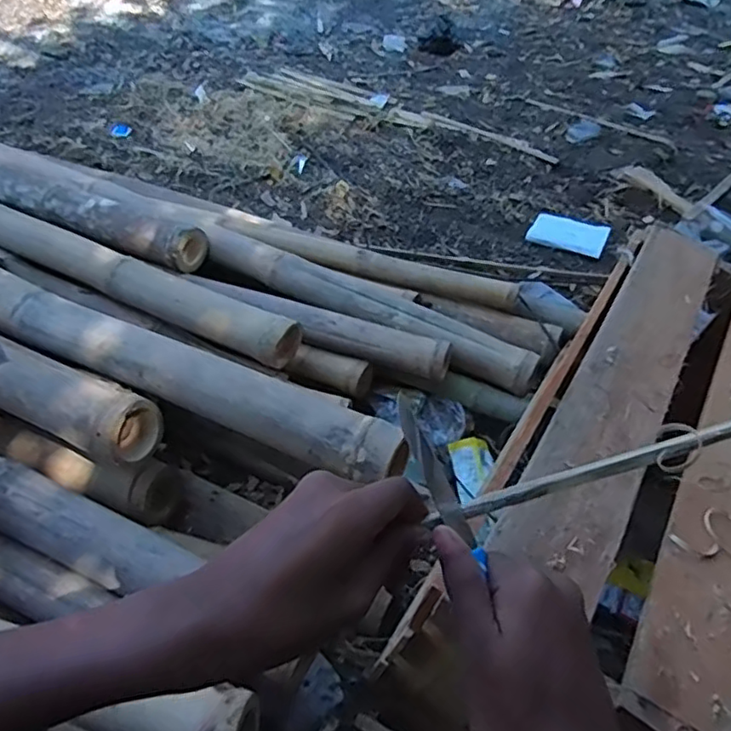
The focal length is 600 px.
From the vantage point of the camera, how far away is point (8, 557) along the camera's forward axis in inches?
26.63

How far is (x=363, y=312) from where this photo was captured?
108.6 centimetres

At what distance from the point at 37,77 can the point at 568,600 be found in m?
2.467

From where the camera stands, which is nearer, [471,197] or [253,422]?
[253,422]

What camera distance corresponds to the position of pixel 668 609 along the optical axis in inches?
17.35

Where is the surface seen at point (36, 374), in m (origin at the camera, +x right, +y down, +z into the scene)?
(-0.403, 0.010, 0.747)

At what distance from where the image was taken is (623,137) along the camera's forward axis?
5.813 ft

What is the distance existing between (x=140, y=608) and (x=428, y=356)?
731 mm

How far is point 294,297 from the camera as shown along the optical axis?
1.115 metres

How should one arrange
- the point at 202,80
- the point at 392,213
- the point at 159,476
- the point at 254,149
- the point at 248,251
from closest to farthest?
the point at 159,476 < the point at 248,251 < the point at 392,213 < the point at 254,149 < the point at 202,80

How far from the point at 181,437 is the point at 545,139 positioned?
139.8 cm

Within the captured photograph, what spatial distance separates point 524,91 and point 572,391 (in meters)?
1.855

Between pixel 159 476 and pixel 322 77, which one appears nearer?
pixel 159 476

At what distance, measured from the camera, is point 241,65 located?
7.359 feet

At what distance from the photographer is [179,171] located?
65.02 inches

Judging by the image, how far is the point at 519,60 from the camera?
226.4cm

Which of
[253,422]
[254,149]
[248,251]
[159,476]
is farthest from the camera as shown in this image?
[254,149]

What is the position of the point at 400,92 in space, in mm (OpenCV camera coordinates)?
(122, -956, 2069)

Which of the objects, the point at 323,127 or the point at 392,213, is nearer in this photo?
the point at 392,213

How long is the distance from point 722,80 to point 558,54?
0.593 meters

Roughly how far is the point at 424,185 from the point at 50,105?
50.77 inches

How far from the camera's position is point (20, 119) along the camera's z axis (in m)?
1.860

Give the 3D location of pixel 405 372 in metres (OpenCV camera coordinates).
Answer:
(0.069, 0.011, 1.040)
